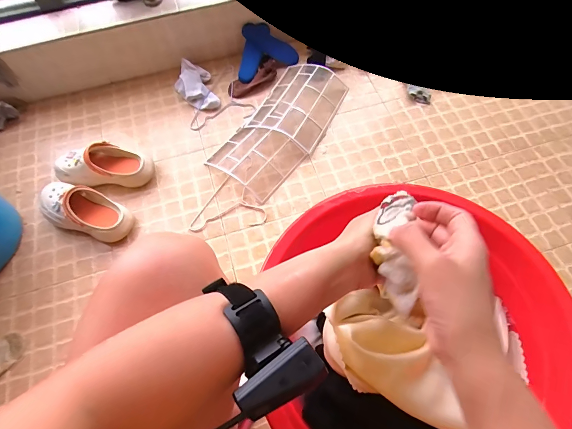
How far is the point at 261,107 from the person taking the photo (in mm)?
1109

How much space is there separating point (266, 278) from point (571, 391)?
36.6 cm

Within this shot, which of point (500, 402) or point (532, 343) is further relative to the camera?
point (532, 343)

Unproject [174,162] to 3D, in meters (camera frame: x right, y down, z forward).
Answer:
(-0.343, -0.158, 1.031)

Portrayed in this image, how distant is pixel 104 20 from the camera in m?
1.081

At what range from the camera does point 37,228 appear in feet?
3.071

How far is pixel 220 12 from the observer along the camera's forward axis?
1.104 metres

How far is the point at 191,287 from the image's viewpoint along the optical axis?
1.004ft

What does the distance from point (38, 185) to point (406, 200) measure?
1092mm

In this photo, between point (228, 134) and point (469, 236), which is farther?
point (228, 134)

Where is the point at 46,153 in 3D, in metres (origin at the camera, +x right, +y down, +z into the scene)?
(-0.755, -0.191, 1.062)

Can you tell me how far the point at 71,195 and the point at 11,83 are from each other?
1.579 ft

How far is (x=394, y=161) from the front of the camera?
999 mm

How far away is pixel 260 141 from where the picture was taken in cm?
102.0

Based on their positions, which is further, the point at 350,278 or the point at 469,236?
the point at 350,278

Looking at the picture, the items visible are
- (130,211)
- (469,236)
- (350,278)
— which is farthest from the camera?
(130,211)

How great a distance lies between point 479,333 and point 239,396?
0.177 meters

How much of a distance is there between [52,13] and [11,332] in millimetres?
949

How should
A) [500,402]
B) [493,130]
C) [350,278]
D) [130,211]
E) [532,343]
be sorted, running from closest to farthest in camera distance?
[500,402]
[350,278]
[532,343]
[130,211]
[493,130]

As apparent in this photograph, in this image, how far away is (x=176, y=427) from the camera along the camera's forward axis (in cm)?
25.5

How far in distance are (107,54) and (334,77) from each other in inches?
29.07

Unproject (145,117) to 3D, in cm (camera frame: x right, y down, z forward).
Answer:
(-47.0, -32.4, 113.0)

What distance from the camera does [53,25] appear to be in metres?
1.064
